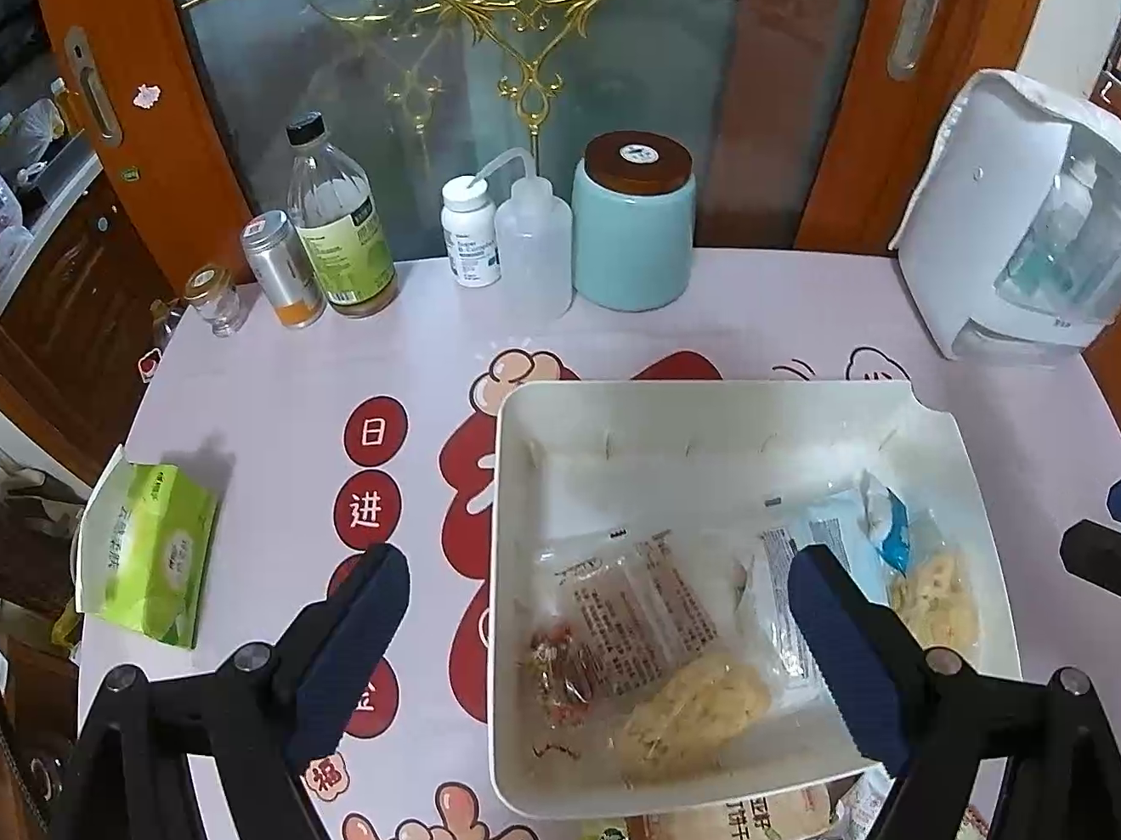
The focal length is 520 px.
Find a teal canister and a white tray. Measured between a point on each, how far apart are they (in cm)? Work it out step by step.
Teal canister: pixel (636, 181), depth ≈ 36.0 cm
White tray: pixel (588, 457), depth ≈ 37.6 cm
Gap across the image ≈ 20.6 cm
Depth gap = 37.6 − 36.0 = 1.6 cm
Total distance = √(gap across the image² + depth gap²) = √(20.6² + 1.6²) = 20.7 cm
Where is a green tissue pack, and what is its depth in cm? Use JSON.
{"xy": [168, 518], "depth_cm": 27.8}
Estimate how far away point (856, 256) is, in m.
0.528
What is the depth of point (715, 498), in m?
0.363
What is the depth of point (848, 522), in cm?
32.9
